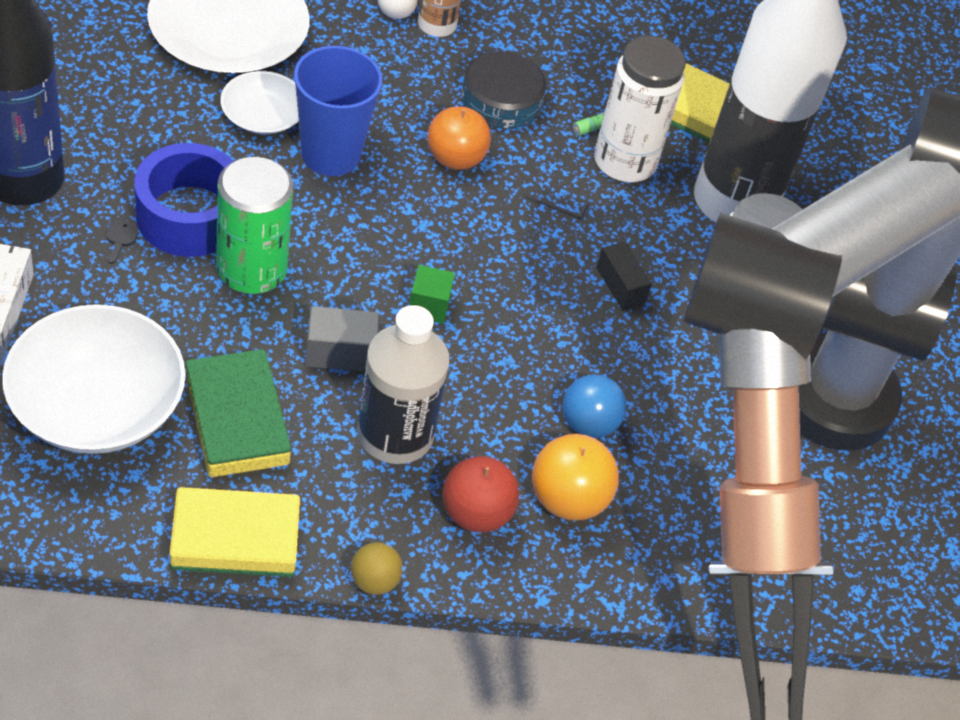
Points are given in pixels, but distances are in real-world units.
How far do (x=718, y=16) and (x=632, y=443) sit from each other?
1.972 feet

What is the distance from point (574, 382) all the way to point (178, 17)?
608 millimetres

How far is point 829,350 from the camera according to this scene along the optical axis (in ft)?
5.110

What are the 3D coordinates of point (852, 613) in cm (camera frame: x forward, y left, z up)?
(150.0, -32.1, -21.8)

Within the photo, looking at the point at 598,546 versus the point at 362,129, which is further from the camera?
the point at 362,129

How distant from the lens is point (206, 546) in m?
1.426

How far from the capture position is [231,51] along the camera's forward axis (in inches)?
70.93

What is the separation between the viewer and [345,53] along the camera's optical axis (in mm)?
1682

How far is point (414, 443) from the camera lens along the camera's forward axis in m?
1.509

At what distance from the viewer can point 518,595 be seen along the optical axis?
4.811 feet

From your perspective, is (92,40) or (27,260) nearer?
(27,260)

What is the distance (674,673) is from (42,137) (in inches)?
48.36

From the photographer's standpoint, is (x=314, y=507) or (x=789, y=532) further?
(x=314, y=507)

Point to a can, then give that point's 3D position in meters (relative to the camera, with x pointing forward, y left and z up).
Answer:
[504,89], at (1.778, -0.025, 0.276)

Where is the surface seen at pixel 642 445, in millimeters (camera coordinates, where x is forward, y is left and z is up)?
(1577, -147, -77)

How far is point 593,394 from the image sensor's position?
60.40 inches

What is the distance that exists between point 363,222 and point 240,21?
0.296 metres

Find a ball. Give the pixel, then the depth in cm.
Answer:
[594,406], 153.2 cm

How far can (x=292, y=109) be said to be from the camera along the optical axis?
1.760m
